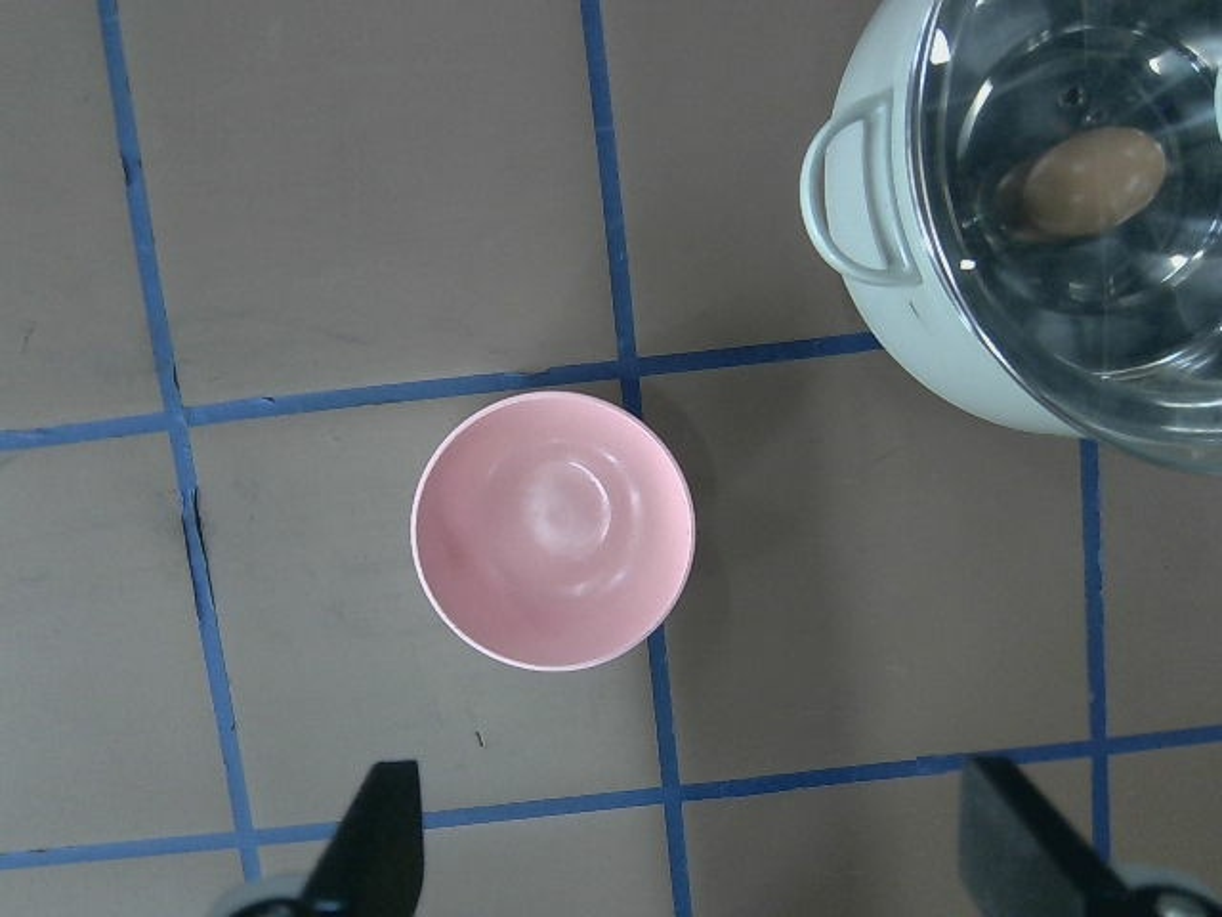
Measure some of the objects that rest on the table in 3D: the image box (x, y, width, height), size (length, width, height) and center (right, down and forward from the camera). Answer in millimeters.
1. pink bowl: [411, 392, 284, 279], [131, 130, 51], [-28, 32, 444] mm

